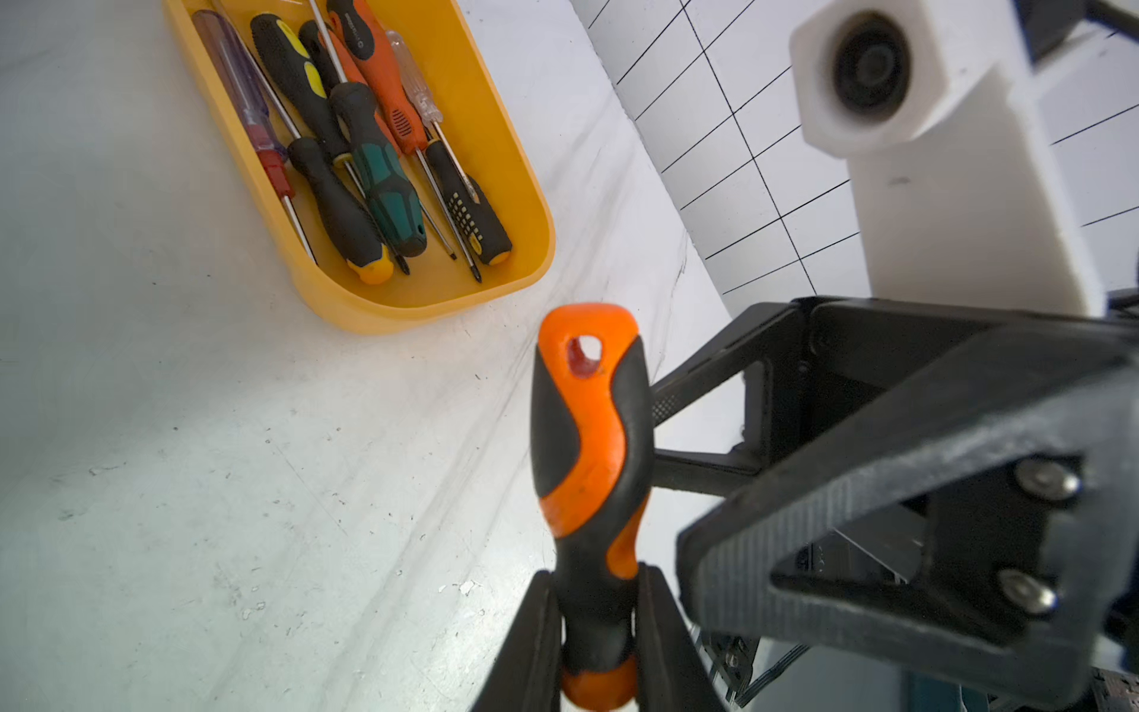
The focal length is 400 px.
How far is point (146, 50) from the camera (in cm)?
21.0
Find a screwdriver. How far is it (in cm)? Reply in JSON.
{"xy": [592, 461], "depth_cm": 7.0}
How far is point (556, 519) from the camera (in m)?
0.073
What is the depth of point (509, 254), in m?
0.306
